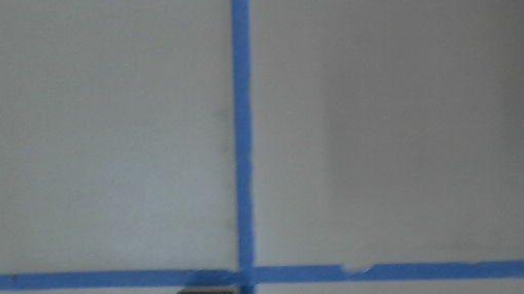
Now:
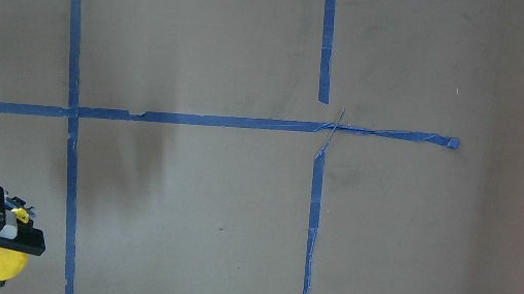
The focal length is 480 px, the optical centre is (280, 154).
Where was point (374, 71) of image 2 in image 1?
out of view
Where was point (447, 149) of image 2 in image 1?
out of view
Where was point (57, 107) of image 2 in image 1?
[218, 271]
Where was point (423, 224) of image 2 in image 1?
out of view
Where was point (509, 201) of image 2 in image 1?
out of view
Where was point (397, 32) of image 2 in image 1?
out of view
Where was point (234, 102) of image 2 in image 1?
out of view
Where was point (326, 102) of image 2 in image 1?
out of view
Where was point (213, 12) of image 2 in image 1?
[483, 81]
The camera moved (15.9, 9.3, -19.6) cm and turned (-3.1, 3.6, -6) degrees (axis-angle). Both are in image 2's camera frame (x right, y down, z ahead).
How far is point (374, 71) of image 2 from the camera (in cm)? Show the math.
Match in image 1: out of view, so can't triangulate
Depth ≈ 46.0 cm
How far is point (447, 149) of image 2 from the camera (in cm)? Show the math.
Match in image 1: out of view, so can't triangulate
Depth ≈ 46.9 cm
